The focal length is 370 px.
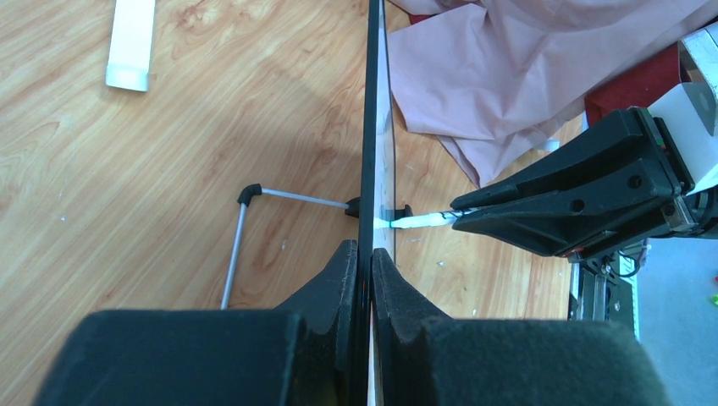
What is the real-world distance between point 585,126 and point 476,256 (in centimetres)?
41.2

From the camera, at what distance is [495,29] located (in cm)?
48.1

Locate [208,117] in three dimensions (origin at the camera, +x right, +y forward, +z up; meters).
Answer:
(-0.148, 0.342, 0.085)

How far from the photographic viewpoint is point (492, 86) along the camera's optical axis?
470mm

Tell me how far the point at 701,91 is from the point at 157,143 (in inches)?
14.65

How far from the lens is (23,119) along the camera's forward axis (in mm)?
275

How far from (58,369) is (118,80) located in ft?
1.107

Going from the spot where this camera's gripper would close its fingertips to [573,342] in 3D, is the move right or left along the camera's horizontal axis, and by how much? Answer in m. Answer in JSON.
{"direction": "right", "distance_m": 0.019}

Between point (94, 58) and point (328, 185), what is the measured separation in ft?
0.764

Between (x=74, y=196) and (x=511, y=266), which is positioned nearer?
(x=74, y=196)

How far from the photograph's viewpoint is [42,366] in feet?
0.757

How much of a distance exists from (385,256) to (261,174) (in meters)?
0.247

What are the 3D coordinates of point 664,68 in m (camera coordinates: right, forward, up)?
(0.298, 0.359, 0.138)

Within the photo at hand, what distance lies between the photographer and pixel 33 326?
0.236 metres

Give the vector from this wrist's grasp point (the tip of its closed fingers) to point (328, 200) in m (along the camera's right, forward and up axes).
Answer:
(-0.036, 0.218, 0.025)

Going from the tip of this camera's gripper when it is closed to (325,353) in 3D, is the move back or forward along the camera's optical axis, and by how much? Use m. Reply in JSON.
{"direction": "back", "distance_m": 0.104}

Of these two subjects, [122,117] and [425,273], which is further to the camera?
[425,273]

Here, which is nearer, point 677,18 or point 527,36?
point 677,18

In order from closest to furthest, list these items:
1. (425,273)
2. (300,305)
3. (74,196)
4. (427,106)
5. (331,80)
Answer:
(300,305) < (74,196) < (425,273) < (331,80) < (427,106)

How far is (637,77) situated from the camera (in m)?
0.377

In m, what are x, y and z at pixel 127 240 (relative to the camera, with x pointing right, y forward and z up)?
(-0.182, 0.277, -0.026)

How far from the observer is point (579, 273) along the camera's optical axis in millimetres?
498

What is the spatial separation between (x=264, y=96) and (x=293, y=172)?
0.293ft

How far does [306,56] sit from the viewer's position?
423 millimetres

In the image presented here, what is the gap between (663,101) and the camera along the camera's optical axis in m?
0.211

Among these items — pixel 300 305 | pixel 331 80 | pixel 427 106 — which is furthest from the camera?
pixel 427 106

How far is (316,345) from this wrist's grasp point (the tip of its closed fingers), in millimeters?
106
